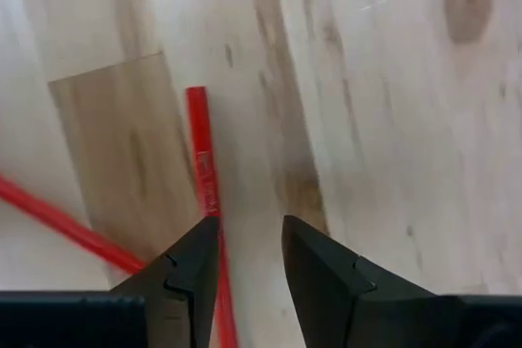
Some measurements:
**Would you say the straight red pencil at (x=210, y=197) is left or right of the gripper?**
left

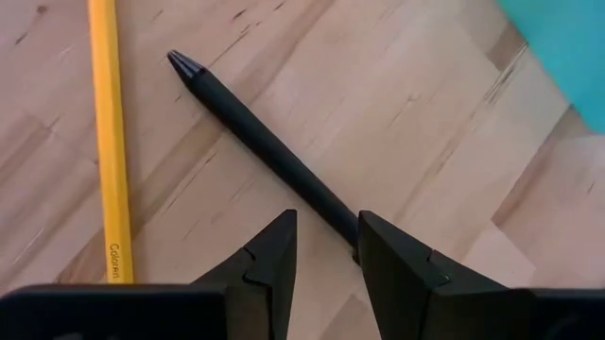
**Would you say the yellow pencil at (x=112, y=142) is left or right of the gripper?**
left

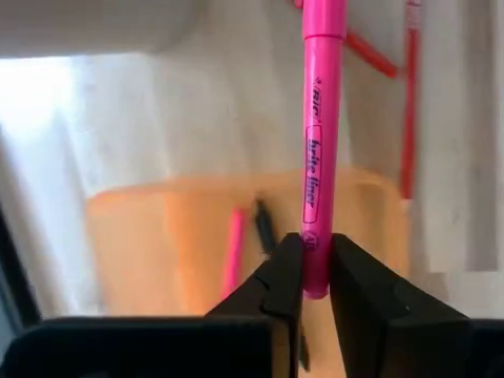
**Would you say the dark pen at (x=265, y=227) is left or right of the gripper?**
left

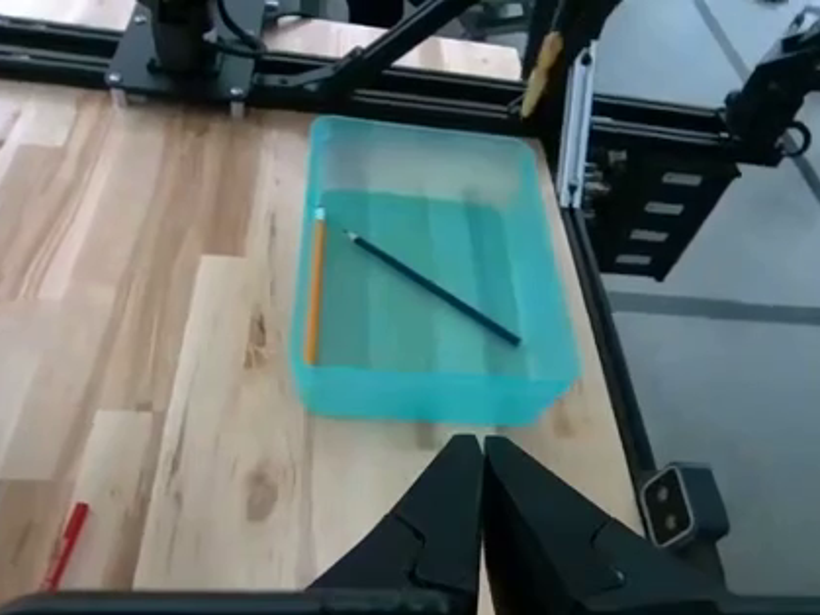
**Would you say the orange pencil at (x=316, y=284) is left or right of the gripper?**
left

